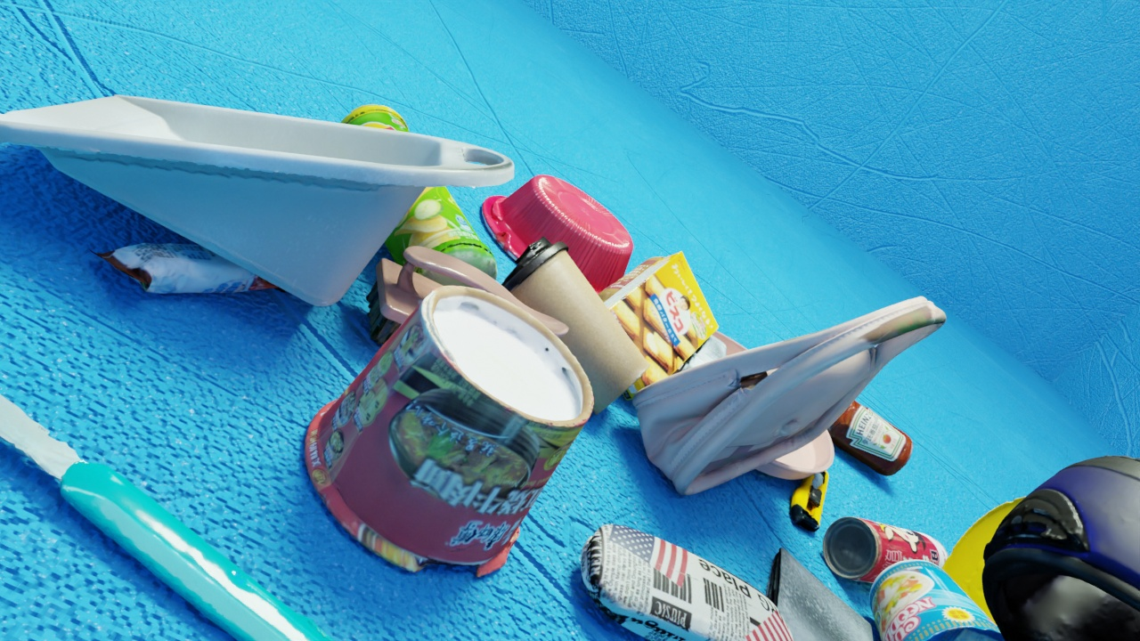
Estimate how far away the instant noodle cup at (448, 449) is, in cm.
45.5
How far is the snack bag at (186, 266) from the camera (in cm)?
48.4
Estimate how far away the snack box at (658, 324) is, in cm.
76.0
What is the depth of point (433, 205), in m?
0.648
